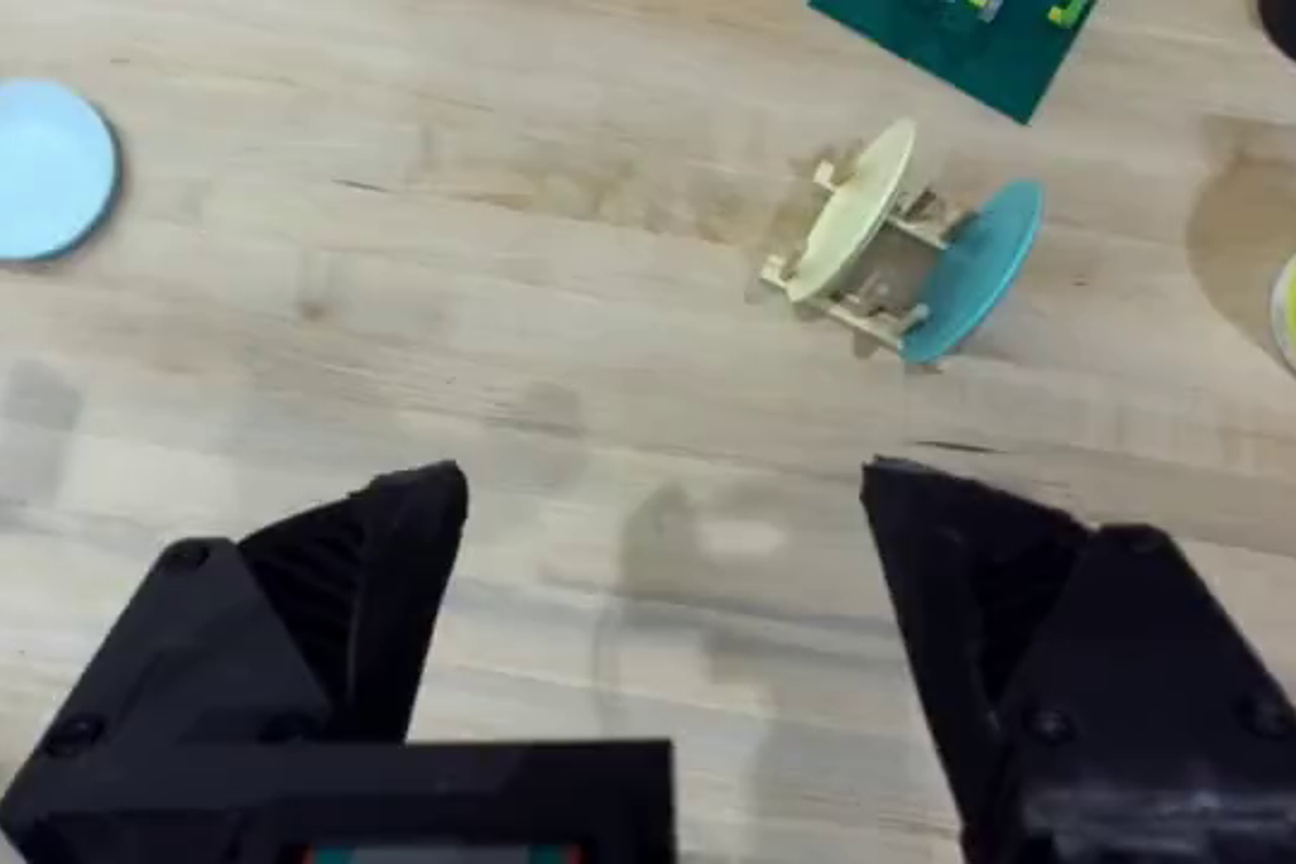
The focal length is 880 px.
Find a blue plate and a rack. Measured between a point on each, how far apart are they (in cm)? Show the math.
Blue plate: pixel (25, 169), depth: about 55.0 cm
Rack: pixel (865, 294), depth: about 54.3 cm
Gap in the image plane: about 53.1 cm
Depth gap = 55.0 - 54.3 = 0.7 cm
Total distance = sqrt(gap in the image plane^2 + depth gap^2) = sqrt(53.1^2 + 0.7^2) = 53.1 cm
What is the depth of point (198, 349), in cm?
54.2
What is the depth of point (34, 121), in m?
0.55
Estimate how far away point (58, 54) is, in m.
0.56
